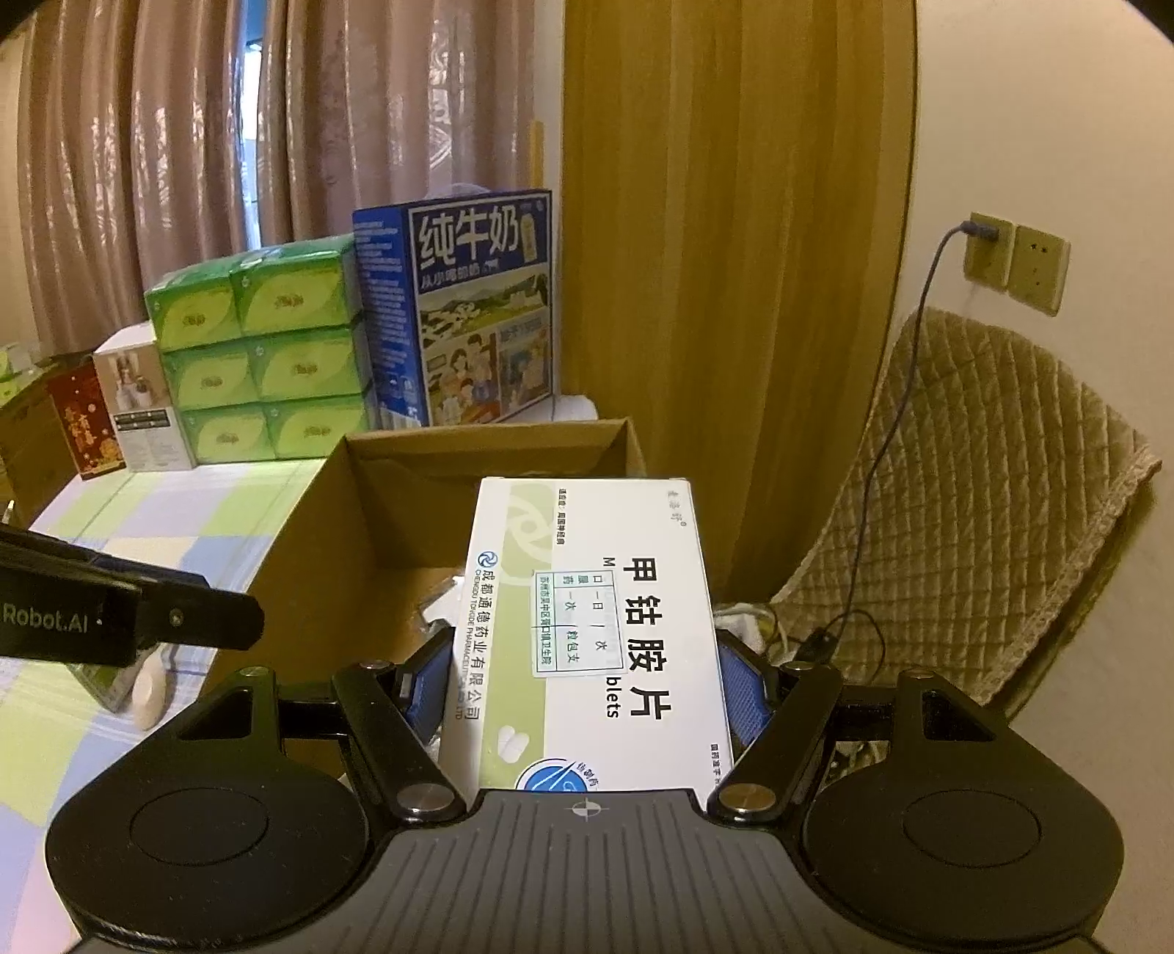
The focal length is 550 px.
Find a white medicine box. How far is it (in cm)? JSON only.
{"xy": [587, 623], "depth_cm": 12.9}
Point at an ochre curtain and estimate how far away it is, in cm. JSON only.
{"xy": [733, 220], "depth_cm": 60.9}
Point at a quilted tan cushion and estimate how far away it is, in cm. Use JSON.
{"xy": [991, 499], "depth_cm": 47.2}
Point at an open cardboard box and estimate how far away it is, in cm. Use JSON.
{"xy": [381, 499], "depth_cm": 39.7}
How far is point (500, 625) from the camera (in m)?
0.127
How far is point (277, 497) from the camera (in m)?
0.528
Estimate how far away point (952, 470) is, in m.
0.537
